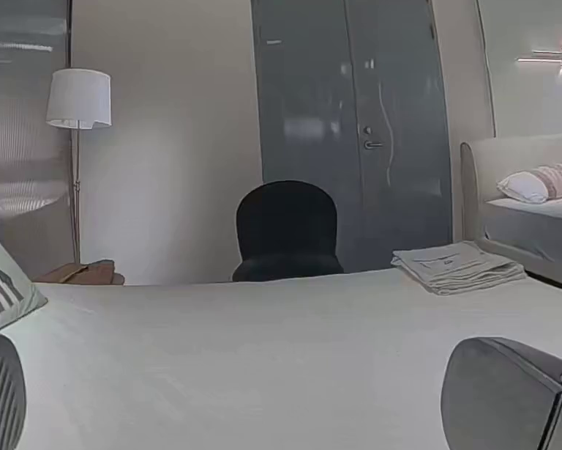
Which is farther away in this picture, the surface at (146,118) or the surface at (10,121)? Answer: The surface at (146,118) is deeper.
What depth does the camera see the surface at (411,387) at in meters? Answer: About 0.66m.
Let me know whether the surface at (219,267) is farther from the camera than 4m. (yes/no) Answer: No.
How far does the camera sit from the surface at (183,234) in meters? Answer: Somewhere near 2.81m.
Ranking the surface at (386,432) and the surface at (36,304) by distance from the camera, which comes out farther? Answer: That's the surface at (36,304).
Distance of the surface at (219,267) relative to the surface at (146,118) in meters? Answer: My estimate is 1.15m.
